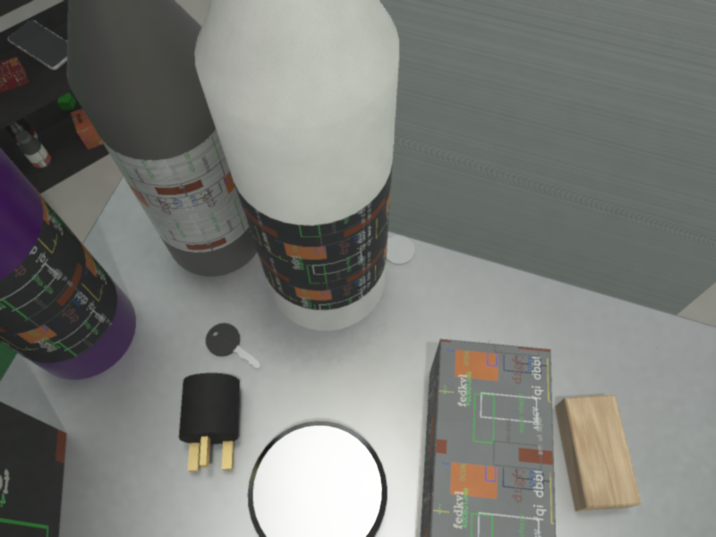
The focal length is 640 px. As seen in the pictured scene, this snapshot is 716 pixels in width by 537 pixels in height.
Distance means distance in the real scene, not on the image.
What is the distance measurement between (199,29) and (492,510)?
29.7 centimetres

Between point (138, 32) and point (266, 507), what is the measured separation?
26.9cm

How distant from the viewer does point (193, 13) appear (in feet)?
6.07

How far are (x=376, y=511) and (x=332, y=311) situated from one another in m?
0.13

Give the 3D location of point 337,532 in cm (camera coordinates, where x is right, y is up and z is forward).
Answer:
(-1.2, -15.4, 37.2)

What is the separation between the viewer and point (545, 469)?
0.35 m

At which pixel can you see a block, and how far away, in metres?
[596, 454], 0.399 metres

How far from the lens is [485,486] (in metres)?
0.35

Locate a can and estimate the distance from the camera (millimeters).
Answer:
[318, 484], 383 millimeters

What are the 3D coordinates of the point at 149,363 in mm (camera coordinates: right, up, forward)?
(-149, -68, 454)

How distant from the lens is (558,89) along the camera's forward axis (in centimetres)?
62.9

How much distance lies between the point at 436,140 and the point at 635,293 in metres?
0.39

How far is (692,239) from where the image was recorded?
0.77m

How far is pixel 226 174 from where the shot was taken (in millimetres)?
392

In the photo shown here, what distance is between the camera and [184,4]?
1868 mm

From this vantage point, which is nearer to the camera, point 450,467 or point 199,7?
point 450,467

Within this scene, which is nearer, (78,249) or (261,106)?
(261,106)

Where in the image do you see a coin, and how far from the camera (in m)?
(400, 250), 0.489 m

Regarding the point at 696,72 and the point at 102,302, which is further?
the point at 696,72

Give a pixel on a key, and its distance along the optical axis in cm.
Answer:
(227, 343), 45.7 cm

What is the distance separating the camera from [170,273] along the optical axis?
0.48 meters
